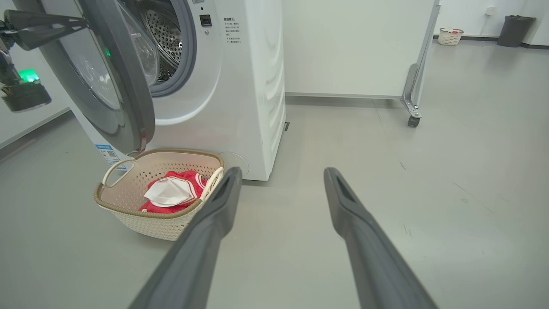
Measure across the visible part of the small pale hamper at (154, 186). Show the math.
Real span ≈ 23.9 cm
Endpoints: (127, 226), (182, 149)
Span in pixels = √((182 - 127)² + (226 - 149)²) = 95 px
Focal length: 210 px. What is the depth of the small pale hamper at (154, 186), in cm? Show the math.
Distance from the camera = focal length · real span / span in pixels = 210 · 23.9 / 95 = 52.8 cm
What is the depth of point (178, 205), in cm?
51.4
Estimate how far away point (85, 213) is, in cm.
62.0
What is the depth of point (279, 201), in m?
0.64
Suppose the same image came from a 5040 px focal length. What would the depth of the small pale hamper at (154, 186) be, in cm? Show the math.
Distance from the camera = focal length · real span / span in pixels = 5040 · 23.9 / 95 = 1268.0 cm
